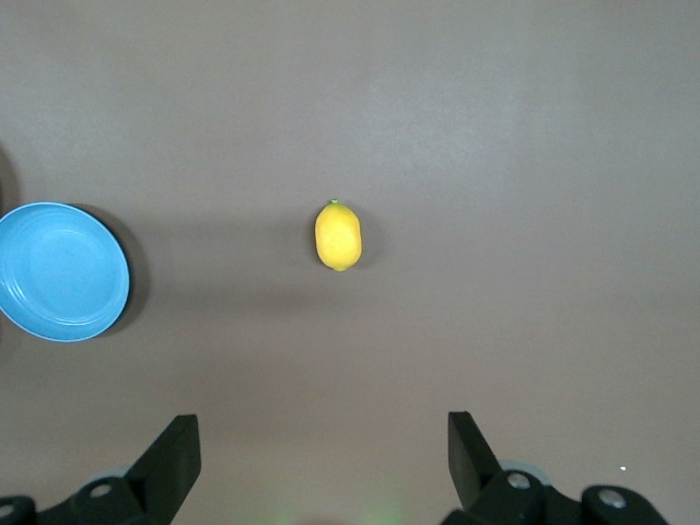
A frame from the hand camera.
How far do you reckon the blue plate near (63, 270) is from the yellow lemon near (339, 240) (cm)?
39.9 centimetres.
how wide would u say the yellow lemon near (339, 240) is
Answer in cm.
5.8 centimetres.
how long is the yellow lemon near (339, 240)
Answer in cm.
9.4 centimetres.
